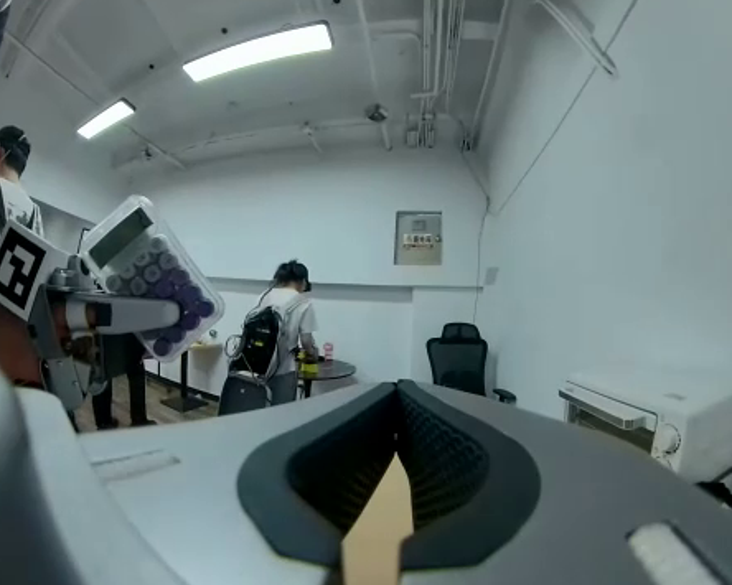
> Please determine how far apart the spot at [319, 272] and the spot at [577, 91] are. Answer in m.
2.30
> If I'm looking through this camera, how far away is the spot at [332, 351]? Answer in m.
2.22
> camera to the spot at [412, 290] distance pls
Answer in m.
2.24
> How far from the camera would you say the spot at [411, 144] is? Answer in m.
2.27
